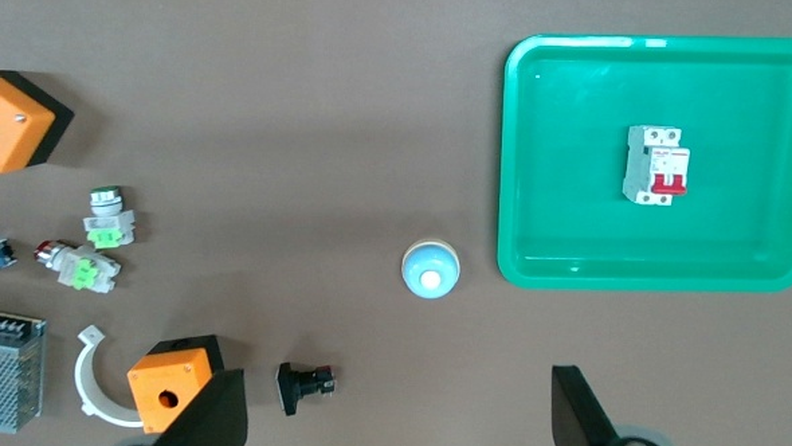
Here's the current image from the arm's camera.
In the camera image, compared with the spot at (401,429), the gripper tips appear higher.
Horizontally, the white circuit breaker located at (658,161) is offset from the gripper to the right.
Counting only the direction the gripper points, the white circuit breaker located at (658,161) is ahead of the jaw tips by 13.1 in.
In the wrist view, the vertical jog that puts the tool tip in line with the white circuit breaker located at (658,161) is 1.8 in up.
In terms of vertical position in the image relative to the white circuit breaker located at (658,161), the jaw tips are further down.
